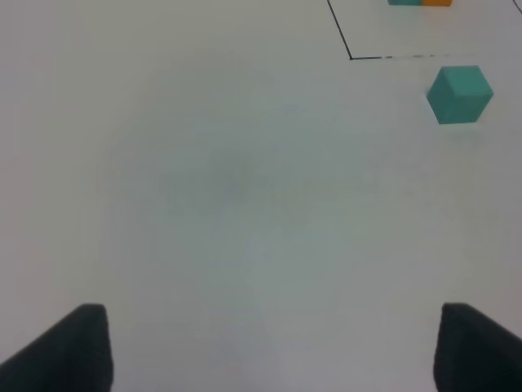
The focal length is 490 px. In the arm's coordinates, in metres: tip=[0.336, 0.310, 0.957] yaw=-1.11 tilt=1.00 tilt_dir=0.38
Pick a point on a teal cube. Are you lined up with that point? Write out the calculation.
Teal cube: pixel (461, 93)
Where the gripper would land if lowered straight down: below the image
Error right in the image ~ 0.207 m
Error up in the image ~ 0.298 m
Image right, in the arm's axes = (cos(yaw), sin(yaw)) = (cos(-1.11), sin(-1.11)) = (0.445, -0.896)
Image up, in the arm's axes = (-sin(yaw), cos(yaw)) = (0.896, 0.445)
Move = error right * image right + error up * image up = 0.207 * (0.445, -0.896) + 0.298 * (0.896, 0.445) = (0.359, -0.053) m
Goal = tip + move = (0.336, 0.310) + (0.359, -0.053) = (0.695, 0.257) m
Distance to move = sqrt(0.359**2 + (-0.053)**2) = 0.363 m
Lined up (within 0.02 m)? 0.363 >= 0.02, so no
